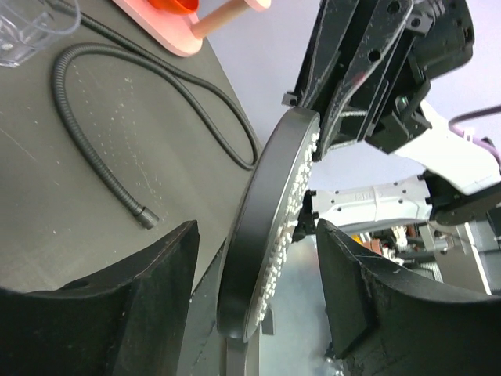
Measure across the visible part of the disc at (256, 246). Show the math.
True span ~ 11.2 cm
Edge pixels: (228, 336), (301, 108)
Span in pixels = sqrt((301 - 228)**2 + (336 - 108)**2) = 239 px
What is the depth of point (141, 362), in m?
0.082
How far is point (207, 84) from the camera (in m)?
0.644
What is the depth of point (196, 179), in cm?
54.2
